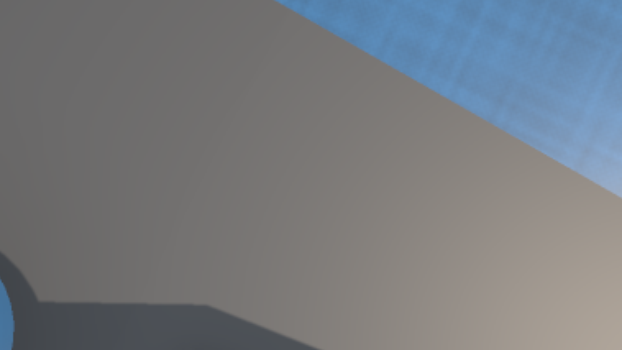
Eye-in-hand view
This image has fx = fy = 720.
how far apart the point at [53, 135] and the point at [250, 309]
Options: 111 mm | 62 mm

62 mm

how far apart the point at [488, 68] and the point at [32, 234]
Options: 217 mm | 115 mm | 409 mm | 772 mm

115 mm

how far apart the point at [269, 33] and the point at [345, 255]
Options: 55 mm | 201 mm | 105 mm

55 mm

